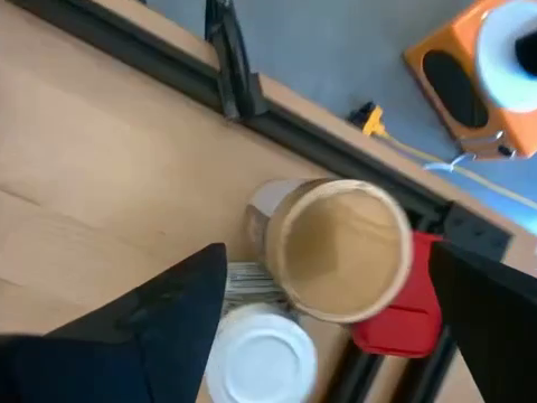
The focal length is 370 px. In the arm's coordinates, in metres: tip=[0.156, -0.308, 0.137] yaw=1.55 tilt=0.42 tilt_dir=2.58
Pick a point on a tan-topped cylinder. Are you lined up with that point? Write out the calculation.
Tan-topped cylinder: at (329, 227)
Spot straight below the gripper: (297, 249)
Gap right in the picture ~ 0.013 m
Gap up in the picture ~ 0.008 m
Picture right, in the arm's axes = (cos(yaw), sin(yaw)) = (cos(1.55), sin(1.55)) = (0.021, 1.000)
Picture up, in the arm's axes = (-sin(yaw), cos(yaw)) = (-1.000, 0.021)
Move = gap right * picture right + gap up * picture up = 0.013 * (0.021, 1.000) + 0.008 * (-1.000, 0.021) = (-0.008, 0.013) m
New position = tip + move = (0.156, -0.308) + (-0.008, 0.013) = (0.148, -0.295) m
Distance to move = sqrt((-0.008)**2 + 0.013**2) = 0.015 m
Lined up (within 0.02 m)? 0.015 < 0.02, so yes
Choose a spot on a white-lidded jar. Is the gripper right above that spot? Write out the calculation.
White-lidded jar: at (262, 356)
Spot straight below the gripper: (297, 249)
Gap right in the picture ~ -0.013 m
Gap up in the picture ~ -0.044 m
Picture right, in the arm's axes = (cos(yaw), sin(yaw)) = (cos(1.55), sin(1.55)) = (0.021, 1.000)
Picture up, in the arm's axes = (-sin(yaw), cos(yaw)) = (-1.000, 0.021)
Move = gap right * picture right + gap up * picture up = -0.013 * (0.021, 1.000) + (-0.044) * (-1.000, 0.021) = (0.044, -0.014) m
New position = tip + move = (0.156, -0.308) + (0.044, -0.014) = (0.200, -0.322) m
Distance to move = sqrt(0.044**2 + (-0.014)**2) = 0.046 m
Lined up (within 0.02 m)? 0.046 >= 0.02, so no
